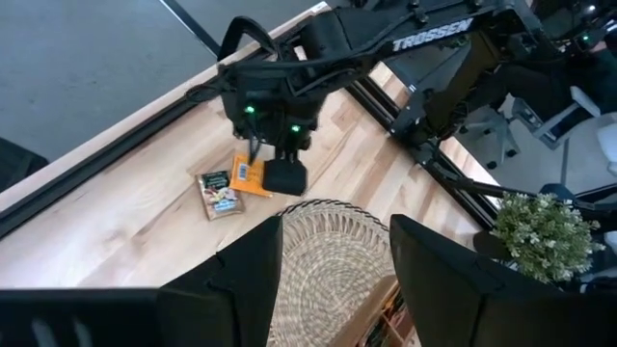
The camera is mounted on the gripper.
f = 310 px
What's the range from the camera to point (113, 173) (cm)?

43.5 centimeters

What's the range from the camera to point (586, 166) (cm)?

343.0 centimeters

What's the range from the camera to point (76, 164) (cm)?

40.8 centimeters

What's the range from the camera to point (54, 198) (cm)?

38.4 centimeters

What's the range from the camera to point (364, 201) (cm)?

64.1 centimeters

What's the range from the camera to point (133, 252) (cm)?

41.1 centimeters

